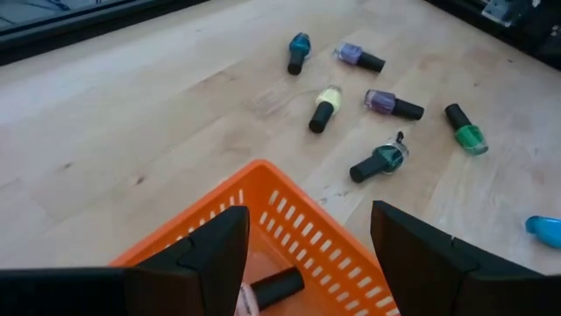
What distance along the pointing axis separates the jaws from the purple nail polish bottle @ [349, 53]? Roughly is fine. Tell me briefly.
The purple nail polish bottle @ [349, 53]: 27 cm.
What distance along the pointing axis separates the jaws from the basket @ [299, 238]? Roughly is fine. Tell me briefly.
The basket: 5 cm.
Does pointing the jaws straight at the purple nail polish bottle @ [349, 53] require an upward or a downward shift in the gripper camera image? Answer in a sentence.
Move the hand up.
What planar nudge makes the fingers point straight at the basket? Roughly is fine. Answer in a sentence.
Slide 0 cm to the left and 5 cm down.
Looking at the image, does the purple nail polish bottle @ [349, 53] sit to the right of the end effector? (Y/N)
Y
